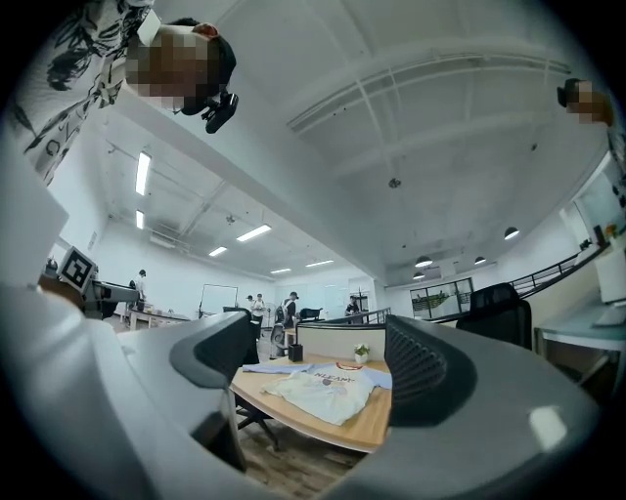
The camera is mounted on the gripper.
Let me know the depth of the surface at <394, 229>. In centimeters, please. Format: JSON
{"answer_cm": 440.0}

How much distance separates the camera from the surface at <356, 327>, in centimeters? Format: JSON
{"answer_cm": 105.8}

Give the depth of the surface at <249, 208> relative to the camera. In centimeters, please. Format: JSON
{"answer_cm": 367.5}

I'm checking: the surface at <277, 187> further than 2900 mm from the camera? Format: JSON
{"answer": false}

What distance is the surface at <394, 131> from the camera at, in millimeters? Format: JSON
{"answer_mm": 1893}

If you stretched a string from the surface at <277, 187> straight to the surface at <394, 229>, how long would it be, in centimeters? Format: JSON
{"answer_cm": 424.5}

